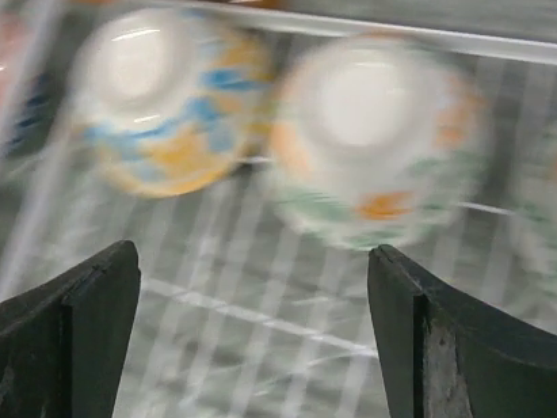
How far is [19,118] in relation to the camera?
35.6 centimetres

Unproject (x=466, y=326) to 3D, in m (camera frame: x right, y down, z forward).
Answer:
(0.031, 0.019, 0.088)

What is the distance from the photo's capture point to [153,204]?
36.7cm

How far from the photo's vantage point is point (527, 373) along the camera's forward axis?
0.206 ft

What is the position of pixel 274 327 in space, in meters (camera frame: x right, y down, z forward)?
(-0.003, 0.072, 0.328)

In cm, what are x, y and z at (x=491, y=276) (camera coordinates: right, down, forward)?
(12.1, 3.8, 30.4)

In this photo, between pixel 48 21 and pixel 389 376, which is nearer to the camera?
pixel 389 376

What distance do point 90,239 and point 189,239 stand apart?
76 millimetres

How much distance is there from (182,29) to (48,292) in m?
0.209

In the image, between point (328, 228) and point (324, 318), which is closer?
point (328, 228)

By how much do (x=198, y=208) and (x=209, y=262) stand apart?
1.47 inches

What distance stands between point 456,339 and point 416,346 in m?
0.022

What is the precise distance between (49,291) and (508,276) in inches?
10.44

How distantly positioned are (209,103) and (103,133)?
61 mm

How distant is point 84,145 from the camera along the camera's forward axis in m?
0.393

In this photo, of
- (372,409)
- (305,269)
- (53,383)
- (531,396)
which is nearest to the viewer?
(531,396)

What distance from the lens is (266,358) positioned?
0.325 meters

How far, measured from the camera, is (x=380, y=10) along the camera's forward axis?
0.357m

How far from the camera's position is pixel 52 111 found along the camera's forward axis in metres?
0.407

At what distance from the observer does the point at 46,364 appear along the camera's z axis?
85 mm

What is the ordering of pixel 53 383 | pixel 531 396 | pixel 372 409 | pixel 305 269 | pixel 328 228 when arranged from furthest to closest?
1. pixel 305 269
2. pixel 372 409
3. pixel 328 228
4. pixel 53 383
5. pixel 531 396

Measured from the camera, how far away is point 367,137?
9.43 inches

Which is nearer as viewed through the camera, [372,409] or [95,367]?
[95,367]
